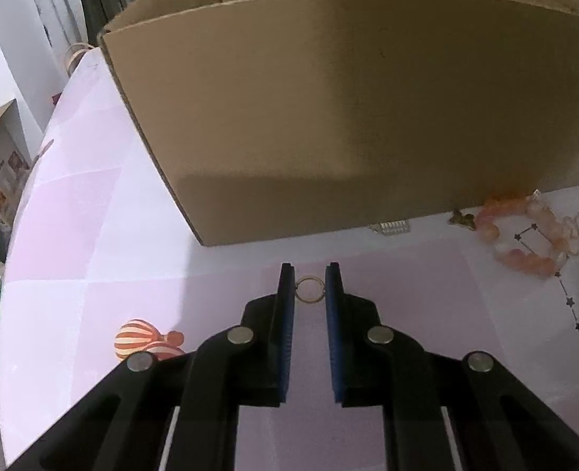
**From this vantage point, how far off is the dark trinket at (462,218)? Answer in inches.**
6.0 inches

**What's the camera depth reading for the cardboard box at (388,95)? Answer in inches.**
3.8 inches

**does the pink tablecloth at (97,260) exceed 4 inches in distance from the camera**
Yep

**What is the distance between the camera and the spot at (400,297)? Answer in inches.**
5.3 inches

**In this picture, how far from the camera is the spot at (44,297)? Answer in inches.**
6.1 inches

